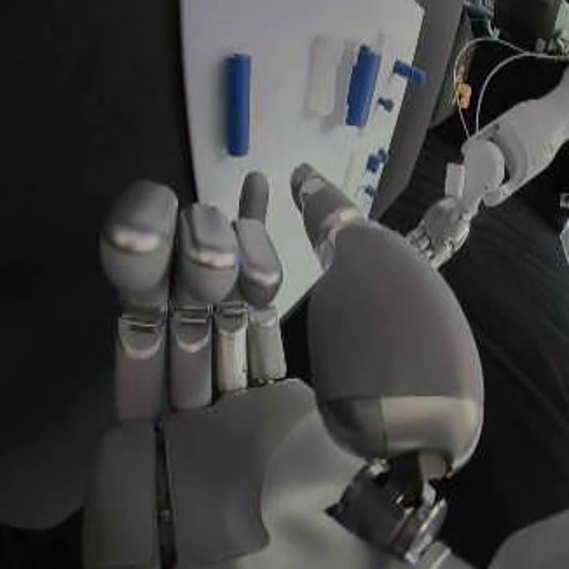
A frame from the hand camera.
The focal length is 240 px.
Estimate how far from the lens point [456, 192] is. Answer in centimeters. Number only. 32.3
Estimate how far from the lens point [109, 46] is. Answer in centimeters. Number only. 6.6
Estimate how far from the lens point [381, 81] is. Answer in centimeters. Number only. 23.7
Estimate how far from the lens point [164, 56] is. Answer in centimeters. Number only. 8.9
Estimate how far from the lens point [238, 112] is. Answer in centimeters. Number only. 12.2
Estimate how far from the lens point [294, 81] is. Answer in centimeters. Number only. 15.2
